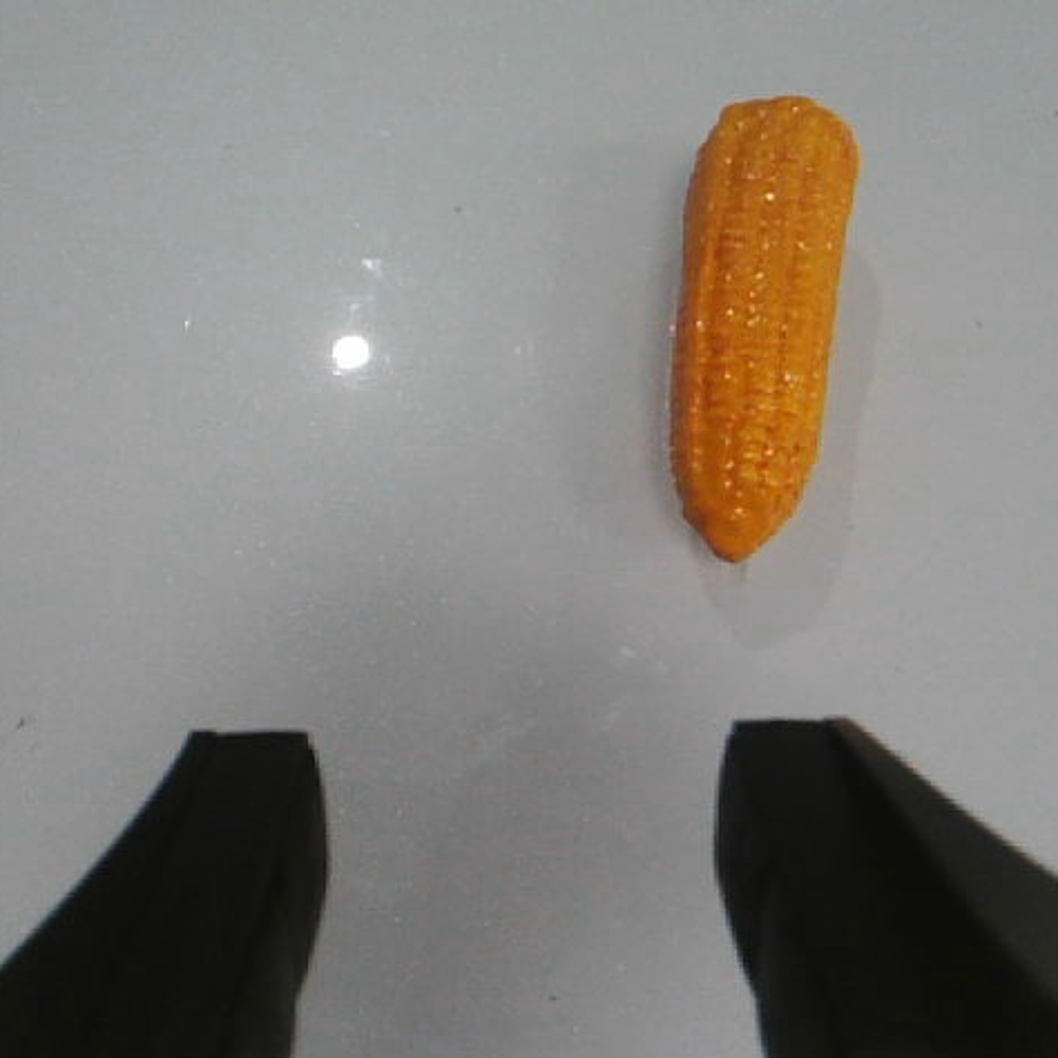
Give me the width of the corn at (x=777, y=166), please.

Around 1.6 inches.

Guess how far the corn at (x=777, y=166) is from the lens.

Around 11.8 inches.

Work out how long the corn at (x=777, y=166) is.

Around 5.1 inches.

